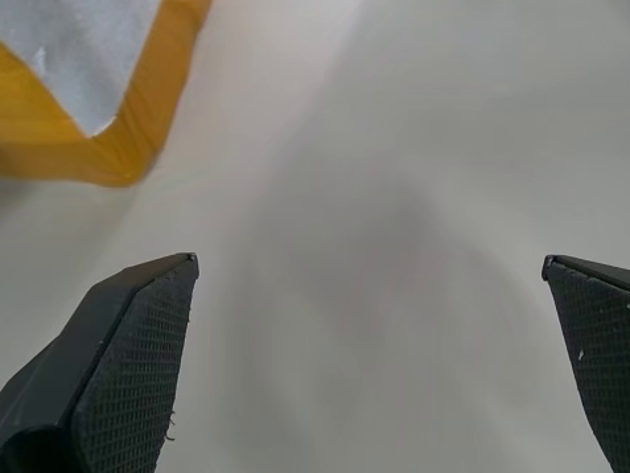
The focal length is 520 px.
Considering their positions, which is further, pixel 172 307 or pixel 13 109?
pixel 13 109

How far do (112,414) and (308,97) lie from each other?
0.561 feet

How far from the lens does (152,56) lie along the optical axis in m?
0.208

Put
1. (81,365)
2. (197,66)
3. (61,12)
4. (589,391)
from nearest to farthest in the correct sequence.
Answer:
(81,365) < (589,391) < (61,12) < (197,66)

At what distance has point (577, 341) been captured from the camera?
0.090 m

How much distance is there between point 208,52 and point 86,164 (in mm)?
75

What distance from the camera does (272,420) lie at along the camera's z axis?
0.494ft

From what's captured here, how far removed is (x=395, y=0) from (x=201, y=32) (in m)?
0.090

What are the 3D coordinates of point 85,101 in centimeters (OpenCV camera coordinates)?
(-8.2, -4.8, 18.6)

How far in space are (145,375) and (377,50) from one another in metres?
0.181

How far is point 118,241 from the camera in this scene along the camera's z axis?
203 mm

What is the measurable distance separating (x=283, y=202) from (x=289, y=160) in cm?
1.9

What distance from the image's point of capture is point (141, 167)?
21.5cm

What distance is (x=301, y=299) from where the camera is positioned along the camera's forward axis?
173mm

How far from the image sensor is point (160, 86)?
215 millimetres

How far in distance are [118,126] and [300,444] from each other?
13.3 cm

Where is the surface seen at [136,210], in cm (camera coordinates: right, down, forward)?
(-7.1, -1.0, 20.8)

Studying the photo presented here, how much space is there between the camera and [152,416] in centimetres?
7.8

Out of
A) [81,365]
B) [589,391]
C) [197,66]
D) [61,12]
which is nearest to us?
[81,365]

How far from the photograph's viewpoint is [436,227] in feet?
0.578

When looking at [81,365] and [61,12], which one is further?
[61,12]

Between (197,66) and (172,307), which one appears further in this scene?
(197,66)

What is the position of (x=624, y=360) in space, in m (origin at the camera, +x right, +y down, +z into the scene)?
(0.046, 0.018, 0.076)
